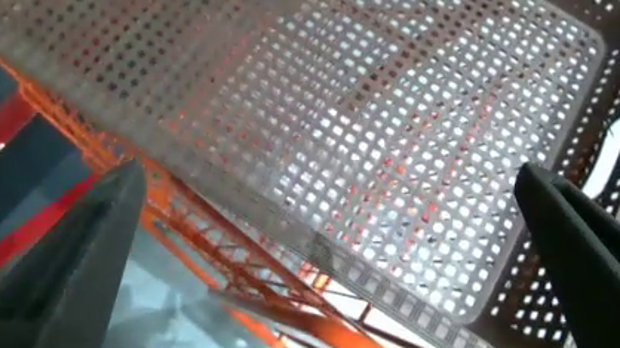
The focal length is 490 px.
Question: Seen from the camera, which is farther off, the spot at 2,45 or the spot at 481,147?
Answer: The spot at 481,147

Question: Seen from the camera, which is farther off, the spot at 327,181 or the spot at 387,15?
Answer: The spot at 387,15

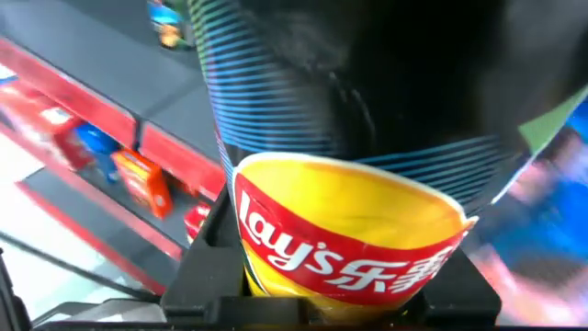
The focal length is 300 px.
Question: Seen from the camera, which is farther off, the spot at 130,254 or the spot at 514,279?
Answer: The spot at 130,254

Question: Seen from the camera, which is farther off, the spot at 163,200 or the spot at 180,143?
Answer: The spot at 163,200

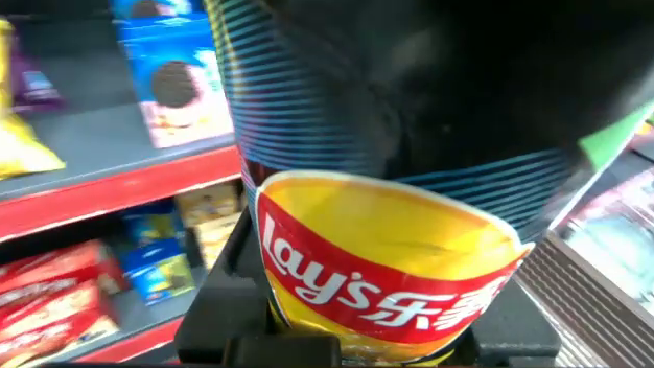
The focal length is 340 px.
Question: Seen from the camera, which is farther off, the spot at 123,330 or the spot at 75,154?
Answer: The spot at 123,330

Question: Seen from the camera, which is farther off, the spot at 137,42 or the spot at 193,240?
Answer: The spot at 193,240

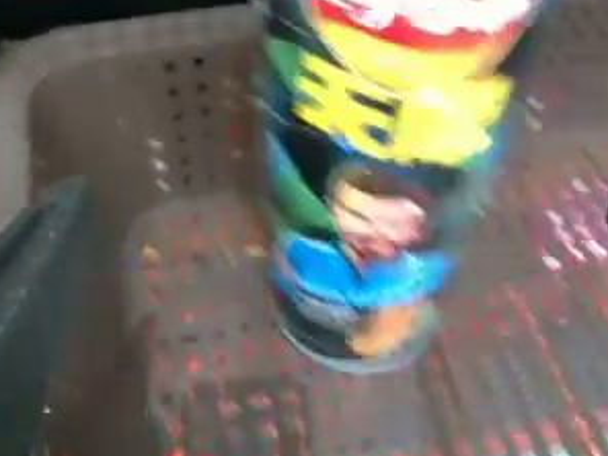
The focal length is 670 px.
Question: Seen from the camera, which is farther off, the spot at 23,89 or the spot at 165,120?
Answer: The spot at 165,120

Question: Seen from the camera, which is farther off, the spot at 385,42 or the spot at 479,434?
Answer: The spot at 479,434

